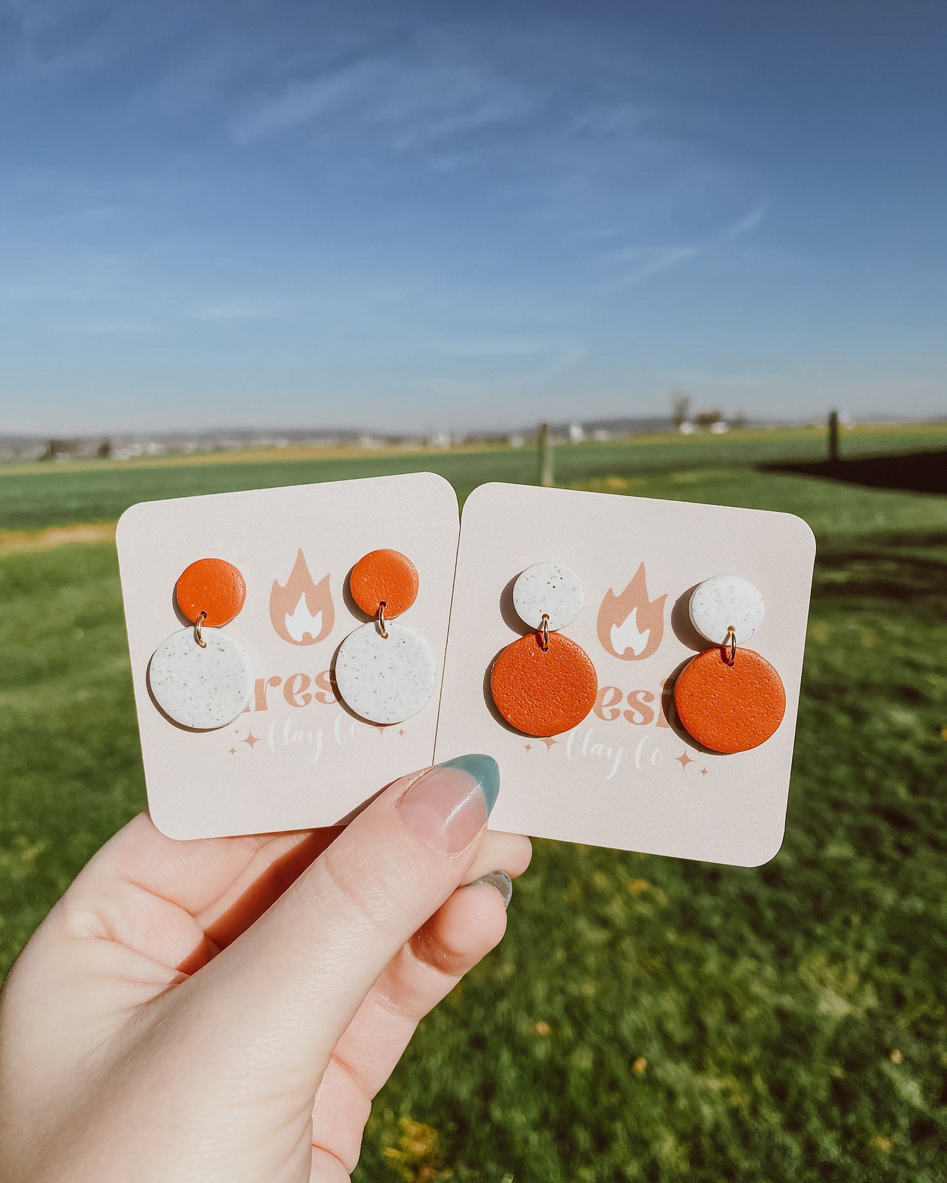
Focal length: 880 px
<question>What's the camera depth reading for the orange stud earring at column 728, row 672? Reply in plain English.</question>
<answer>The depth is 14.6 cm.</answer>
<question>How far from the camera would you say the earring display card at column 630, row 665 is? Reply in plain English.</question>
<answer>Looks like 14.9 cm.</answer>
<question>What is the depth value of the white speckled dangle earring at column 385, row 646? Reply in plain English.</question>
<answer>15.0 cm or so.</answer>
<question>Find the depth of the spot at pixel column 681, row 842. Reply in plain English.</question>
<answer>About 15.0 cm.</answer>
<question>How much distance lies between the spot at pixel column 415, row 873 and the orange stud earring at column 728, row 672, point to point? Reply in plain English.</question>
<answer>That's roughly 6.1 cm.</answer>
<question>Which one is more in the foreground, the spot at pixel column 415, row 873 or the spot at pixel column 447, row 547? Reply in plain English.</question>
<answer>The spot at pixel column 415, row 873, by the look of it.</answer>
